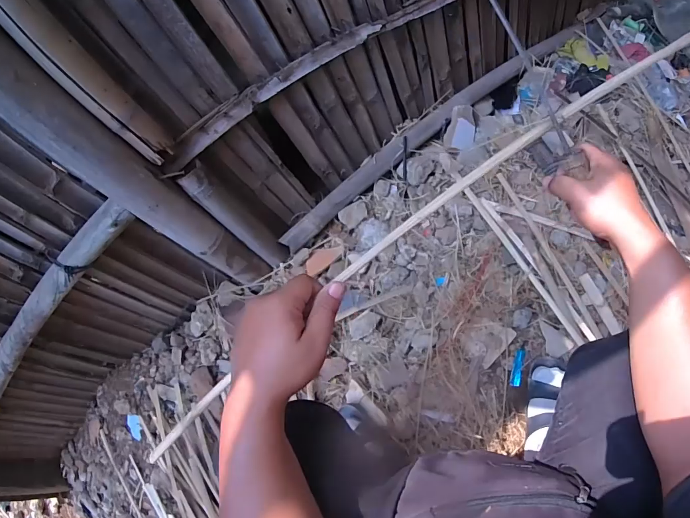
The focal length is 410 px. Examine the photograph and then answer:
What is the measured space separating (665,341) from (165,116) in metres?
0.66

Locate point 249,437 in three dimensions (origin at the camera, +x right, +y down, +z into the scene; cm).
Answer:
(-8.6, 14.2, 31.1)

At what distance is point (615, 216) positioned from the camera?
31.1cm

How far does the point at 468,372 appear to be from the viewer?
698mm

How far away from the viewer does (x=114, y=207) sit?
0.56 m

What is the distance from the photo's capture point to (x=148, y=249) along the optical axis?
2.290 feet

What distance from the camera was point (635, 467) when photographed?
273 mm

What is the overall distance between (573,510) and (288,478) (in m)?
0.26

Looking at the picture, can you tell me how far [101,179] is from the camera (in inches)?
20.44

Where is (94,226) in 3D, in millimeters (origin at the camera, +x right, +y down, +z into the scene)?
(-400, -61, 552)

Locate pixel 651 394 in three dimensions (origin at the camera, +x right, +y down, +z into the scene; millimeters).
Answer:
(249, 110, 253)

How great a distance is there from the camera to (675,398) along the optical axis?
0.756 feet

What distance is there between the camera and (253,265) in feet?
2.66

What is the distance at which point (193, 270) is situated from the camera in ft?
2.60
